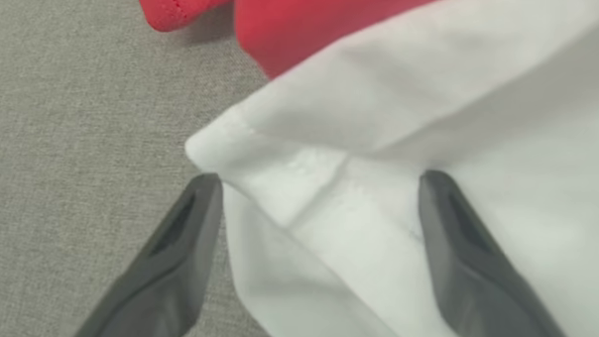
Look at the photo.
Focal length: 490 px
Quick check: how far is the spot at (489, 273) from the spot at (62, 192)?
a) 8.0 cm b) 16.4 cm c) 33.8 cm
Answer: b)
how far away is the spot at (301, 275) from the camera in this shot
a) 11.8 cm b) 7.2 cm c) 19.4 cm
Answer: a)
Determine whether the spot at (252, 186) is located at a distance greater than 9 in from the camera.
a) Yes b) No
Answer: b)
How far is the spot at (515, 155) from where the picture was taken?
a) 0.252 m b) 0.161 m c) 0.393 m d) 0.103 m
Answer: d)
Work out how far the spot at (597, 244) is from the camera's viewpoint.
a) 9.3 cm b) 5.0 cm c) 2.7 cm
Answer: a)
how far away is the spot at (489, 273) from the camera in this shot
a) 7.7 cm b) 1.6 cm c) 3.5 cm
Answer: a)
